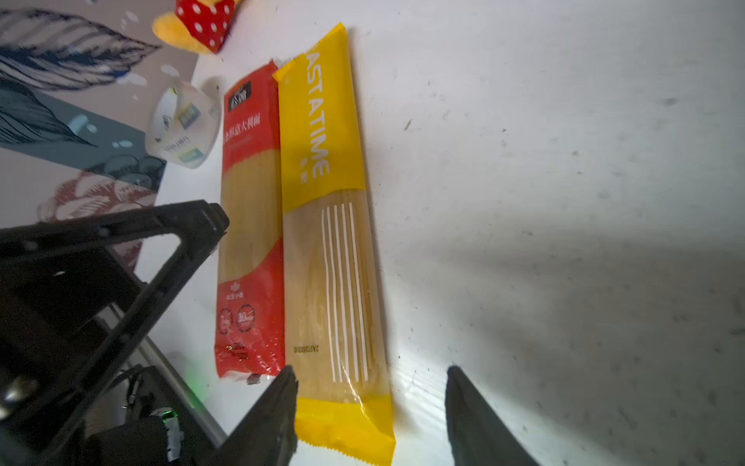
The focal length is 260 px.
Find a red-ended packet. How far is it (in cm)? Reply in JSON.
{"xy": [249, 331], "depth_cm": 21.6}
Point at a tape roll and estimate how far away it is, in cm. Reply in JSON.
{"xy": [184, 123], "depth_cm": 32.9}
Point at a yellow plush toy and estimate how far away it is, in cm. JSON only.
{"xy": [192, 28], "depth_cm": 34.9}
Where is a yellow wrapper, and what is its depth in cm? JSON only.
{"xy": [335, 350], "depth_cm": 16.8}
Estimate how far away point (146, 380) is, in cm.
31.4
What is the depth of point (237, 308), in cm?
22.6
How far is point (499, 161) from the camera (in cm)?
15.9
